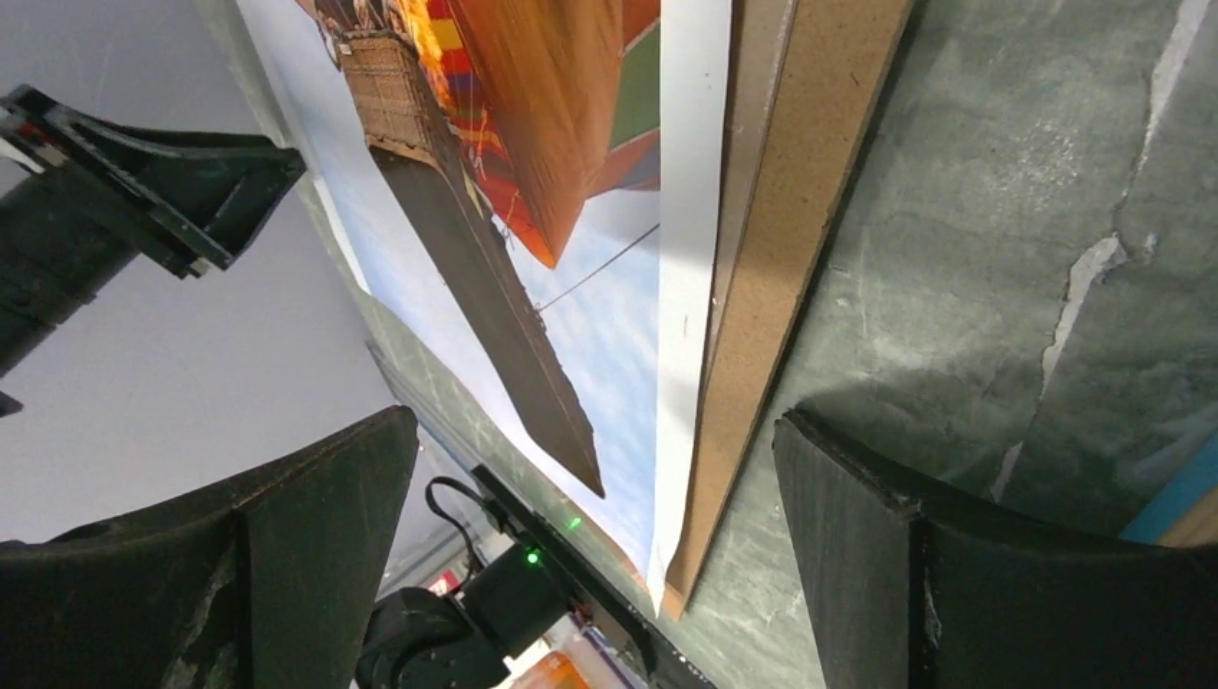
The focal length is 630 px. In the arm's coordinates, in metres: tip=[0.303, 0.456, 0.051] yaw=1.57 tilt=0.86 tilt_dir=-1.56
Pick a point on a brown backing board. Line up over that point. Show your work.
Brown backing board: at (843, 29)
Spot straight below the gripper: (689, 353)
Error right in the picture ≈ 0.017 m
Error up in the picture ≈ 0.087 m
Picture right, in the arm's axes = (cos(yaw), sin(yaw)) = (cos(1.57), sin(1.57)) = (0.001, 1.000)
Picture up, in the arm's axes = (-sin(yaw), cos(yaw)) = (-1.000, 0.001)
Move = error right * picture right + error up * picture up = 0.017 * (0.001, 1.000) + 0.087 * (-1.000, 0.001) = (-0.087, 0.017) m
Target = tip + move = (0.303, 0.456) + (-0.087, 0.017) = (0.216, 0.473) m
Length of the move = sqrt((-0.087)^2 + 0.017^2) = 0.089 m
Lined up already (within 0.02 m)? 0.089 >= 0.02, so no
